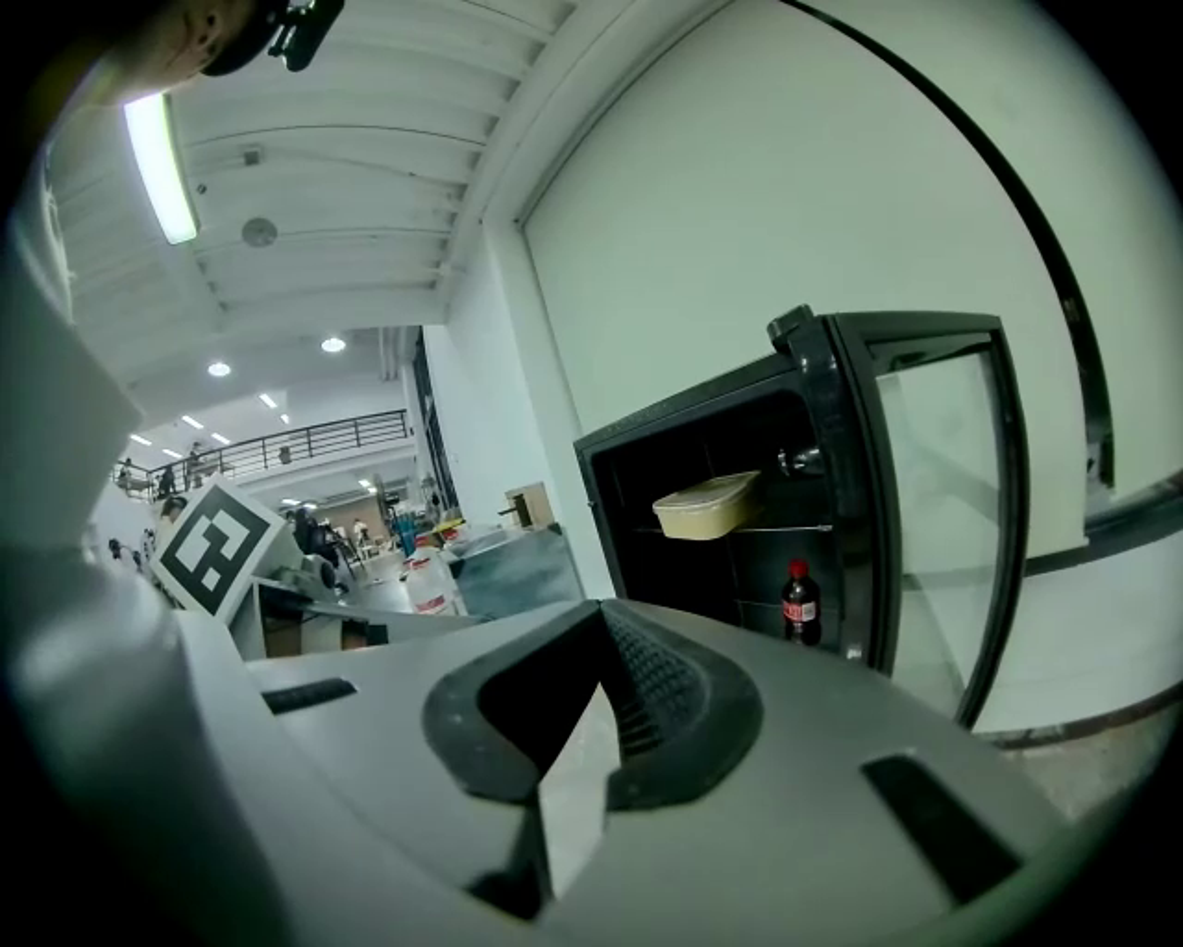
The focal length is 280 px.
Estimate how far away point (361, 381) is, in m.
4.87
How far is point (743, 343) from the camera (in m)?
0.71
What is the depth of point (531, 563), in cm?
116.9
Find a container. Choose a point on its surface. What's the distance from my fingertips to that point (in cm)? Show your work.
Where the fingertips would meet: at (579, 598), depth ≈ 10.7 cm
Container: at (707, 504), depth ≈ 32.3 cm
Forward = object depth - fingertip depth = 32.3 - 10.7 = 21.6 cm
Right of the fingertips ≈ 14.0 cm
Down from the fingertips ≈ -0.8 cm
Straight-line distance = √(forward² + right² + down²) = √(21.6² + 14.0² + (-0.8)²) = 25.8 cm
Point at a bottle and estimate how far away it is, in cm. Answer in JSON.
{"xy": [799, 605], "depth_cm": 36.1}
